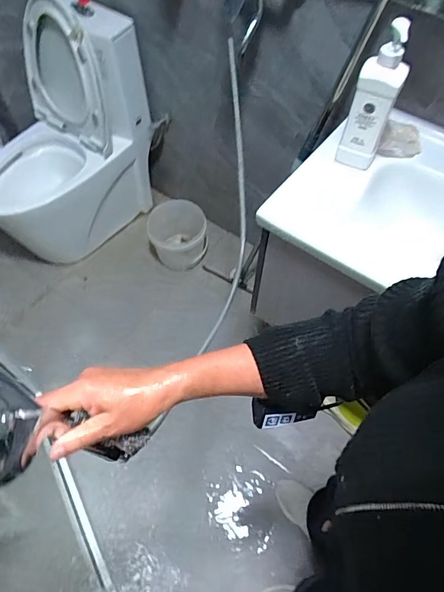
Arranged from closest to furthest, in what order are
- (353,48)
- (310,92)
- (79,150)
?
(353,48), (310,92), (79,150)

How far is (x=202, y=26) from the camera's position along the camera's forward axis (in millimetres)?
1269

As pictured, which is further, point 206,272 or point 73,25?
point 206,272

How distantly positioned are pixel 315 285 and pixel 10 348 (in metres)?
1.15

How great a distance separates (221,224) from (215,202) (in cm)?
11.2

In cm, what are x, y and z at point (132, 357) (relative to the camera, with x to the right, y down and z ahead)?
(-34.7, 23.9, 163.7)

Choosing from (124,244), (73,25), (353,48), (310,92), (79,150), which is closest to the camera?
(353,48)

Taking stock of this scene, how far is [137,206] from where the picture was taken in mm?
1986

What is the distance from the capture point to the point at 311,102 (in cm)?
115.1

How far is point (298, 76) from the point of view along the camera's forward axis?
1.13m

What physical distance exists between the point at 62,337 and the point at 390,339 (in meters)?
1.46

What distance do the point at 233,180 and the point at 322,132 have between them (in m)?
0.56

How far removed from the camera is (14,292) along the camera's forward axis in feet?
5.75

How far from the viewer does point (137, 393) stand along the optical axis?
39.6 cm

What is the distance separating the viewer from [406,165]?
97.0cm

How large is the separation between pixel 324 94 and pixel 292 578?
131.2cm

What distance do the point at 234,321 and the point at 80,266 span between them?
0.69 m

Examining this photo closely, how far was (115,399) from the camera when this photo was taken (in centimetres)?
39.1

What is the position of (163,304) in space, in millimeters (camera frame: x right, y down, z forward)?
(-236, 35, 1715)

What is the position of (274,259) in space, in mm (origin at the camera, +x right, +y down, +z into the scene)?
(121, -84, 975)

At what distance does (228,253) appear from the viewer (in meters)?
1.79

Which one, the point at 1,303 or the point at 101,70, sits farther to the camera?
the point at 1,303

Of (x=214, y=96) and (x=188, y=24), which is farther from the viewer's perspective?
(x=214, y=96)
